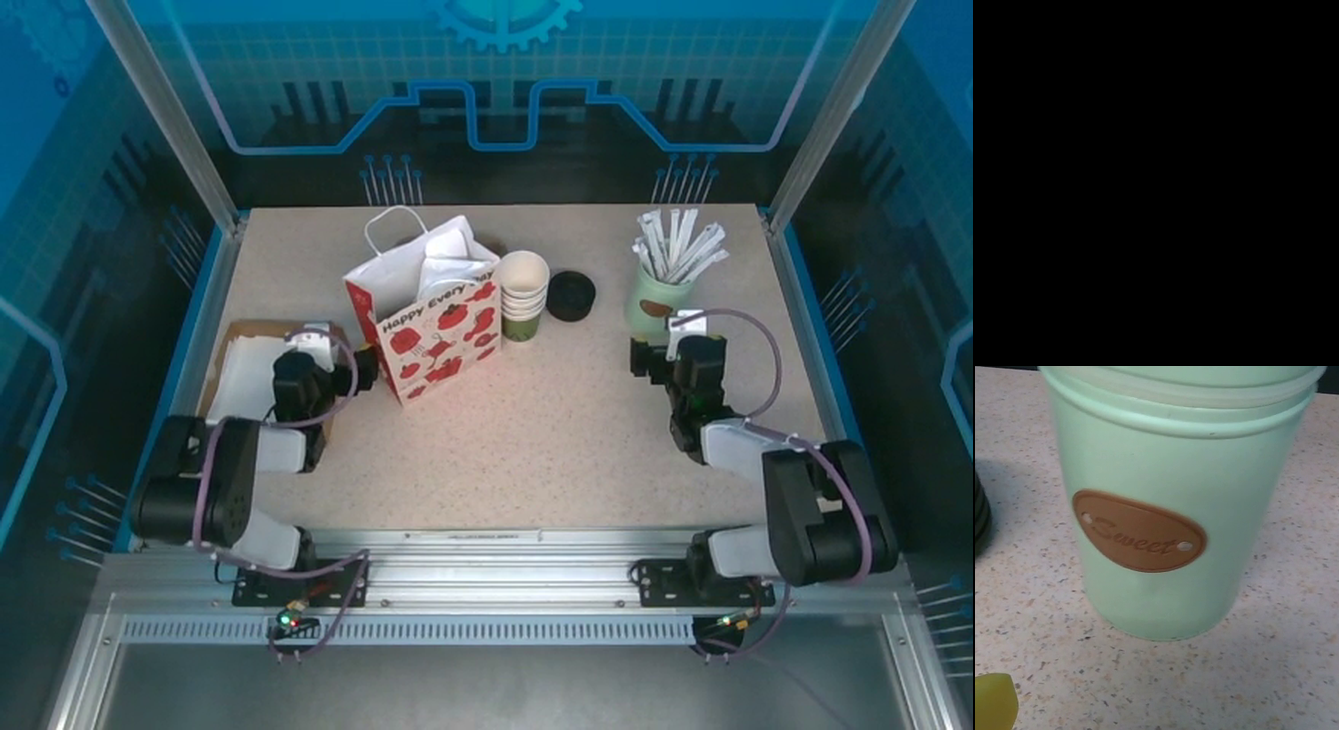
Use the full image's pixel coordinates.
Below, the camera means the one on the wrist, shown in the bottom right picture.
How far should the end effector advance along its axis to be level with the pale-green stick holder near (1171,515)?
0.05 m
